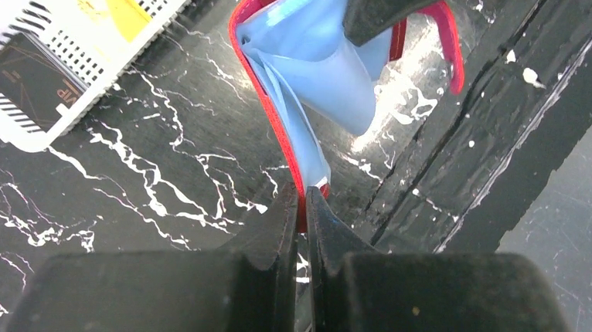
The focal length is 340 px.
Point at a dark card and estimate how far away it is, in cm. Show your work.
Position in the image: (26, 72)
Opposite edges: (13, 102), (55, 56)
Size in pixels = sqrt((55 - 13)**2 + (102 - 56)**2) = 62 px
Real size ~ 5.9 cm
Distance from the camera = focal length * real size / size in pixels = 340 * 5.9 / 62 = 32.4 cm
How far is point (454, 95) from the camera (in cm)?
34.8
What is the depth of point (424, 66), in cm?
34.0
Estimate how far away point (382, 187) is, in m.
0.36
